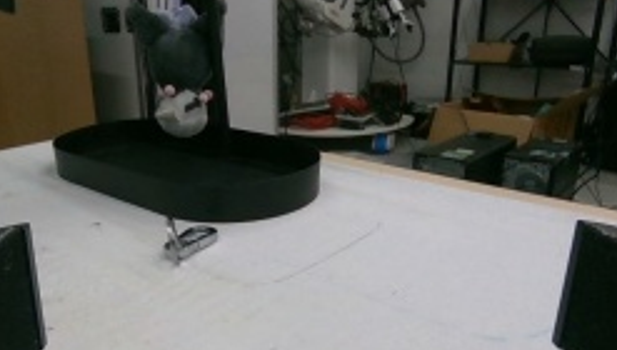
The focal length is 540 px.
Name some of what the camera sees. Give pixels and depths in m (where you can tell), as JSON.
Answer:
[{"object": "black oval tray", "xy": [261, 183], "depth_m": 0.396}, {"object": "grey plush keychain", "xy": [181, 81], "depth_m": 0.517}, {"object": "ring", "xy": [188, 241]}]

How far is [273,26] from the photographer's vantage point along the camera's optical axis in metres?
2.590

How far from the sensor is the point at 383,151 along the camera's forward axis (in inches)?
120.43

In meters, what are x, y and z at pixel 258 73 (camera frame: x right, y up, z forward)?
(-0.240, 0.469, 2.575)

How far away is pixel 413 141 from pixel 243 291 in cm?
307.6

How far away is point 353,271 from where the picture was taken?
1.072 ft

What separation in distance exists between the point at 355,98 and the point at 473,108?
642 mm

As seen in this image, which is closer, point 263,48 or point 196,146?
point 196,146

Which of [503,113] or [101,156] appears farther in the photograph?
[503,113]

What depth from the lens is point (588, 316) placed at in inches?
3.26

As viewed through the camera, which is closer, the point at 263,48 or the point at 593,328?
the point at 593,328

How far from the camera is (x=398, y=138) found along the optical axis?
3.310 metres

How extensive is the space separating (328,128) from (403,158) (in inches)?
16.81

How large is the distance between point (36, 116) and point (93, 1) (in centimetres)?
63.2

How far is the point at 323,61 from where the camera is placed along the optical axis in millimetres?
3167

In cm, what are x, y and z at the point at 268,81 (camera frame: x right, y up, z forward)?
(-19.8, 44.2, 262.9)

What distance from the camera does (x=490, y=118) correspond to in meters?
2.541

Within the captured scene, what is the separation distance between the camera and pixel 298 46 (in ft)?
10.422
